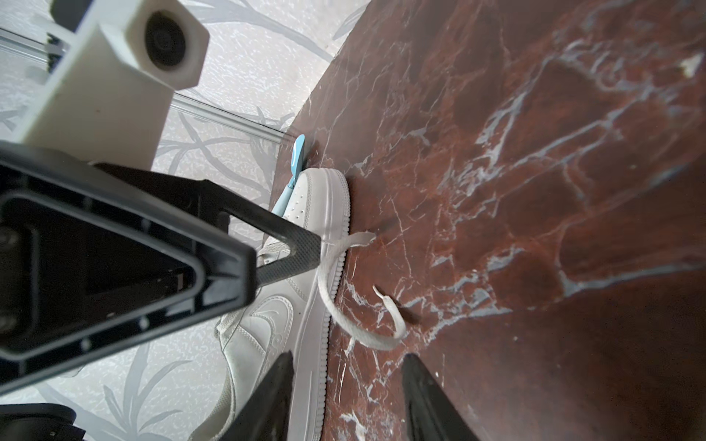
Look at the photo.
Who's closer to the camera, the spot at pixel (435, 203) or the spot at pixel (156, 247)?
The spot at pixel (156, 247).

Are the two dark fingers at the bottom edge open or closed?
They are open, with a gap between them.

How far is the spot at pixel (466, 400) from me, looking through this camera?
~12.2 centimetres.

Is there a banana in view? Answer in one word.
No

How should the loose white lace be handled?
Pinch it gently near its free end and avoid yanking it.

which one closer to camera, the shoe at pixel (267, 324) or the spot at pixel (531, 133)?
The spot at pixel (531, 133).

